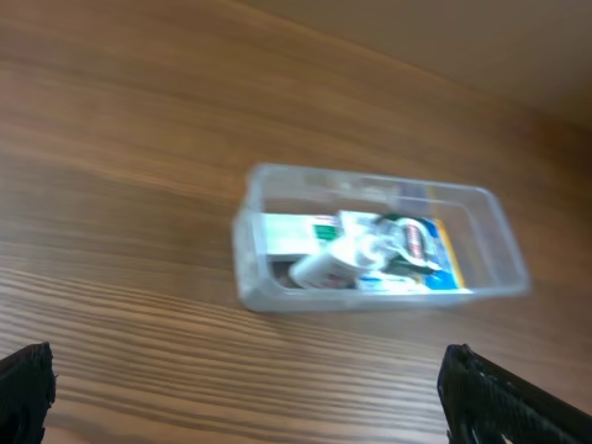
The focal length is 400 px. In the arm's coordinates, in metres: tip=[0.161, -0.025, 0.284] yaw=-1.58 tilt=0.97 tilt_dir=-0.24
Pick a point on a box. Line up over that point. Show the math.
Box: at (290, 190)
Going straight down, the gripper lands at: (140, 410)
Error right in the picture ~ 0.124 m
Error up in the picture ~ 0.212 m
Picture right, in the arm's axes = (cos(yaw), sin(yaw)) = (cos(-1.58), sin(-1.58)) = (-0.009, -1.000)
Picture up, in the arm's axes = (-sin(yaw), cos(yaw)) = (1.000, -0.009)
Move = error right * picture right + error up * picture up = 0.124 * (-0.009, -1.000) + 0.212 * (1.000, -0.009) = (0.211, -0.126) m
Target = tip + move = (0.161, -0.025) + (0.211, -0.126) = (0.372, -0.151) m
Length of the move = sqrt(0.211**2 + (-0.126)**2) = 0.246 m
Lined up to begin with (within 0.02 m)? 0.246 >= 0.02, so no
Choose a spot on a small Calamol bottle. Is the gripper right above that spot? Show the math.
Small Calamol bottle: at (328, 269)
Going straight down, the gripper lands at: (140, 410)
Error right in the picture ~ 0.155 m
Error up in the picture ~ 0.123 m
Picture right, in the arm's axes = (cos(yaw), sin(yaw)) = (cos(-1.58), sin(-1.58)) = (-0.009, -1.000)
Picture up, in the arm's axes = (-sin(yaw), cos(yaw)) = (1.000, -0.009)
Move = error right * picture right + error up * picture up = 0.155 * (-0.009, -1.000) + 0.123 * (1.000, -0.009) = (0.122, -0.156) m
Target = tip + move = (0.161, -0.025) + (0.122, -0.156) = (0.283, -0.181) m
Length of the move = sqrt(0.122**2 + (-0.156)**2) = 0.198 m
Lined up (within 0.02 m)? 0.198 >= 0.02, so no
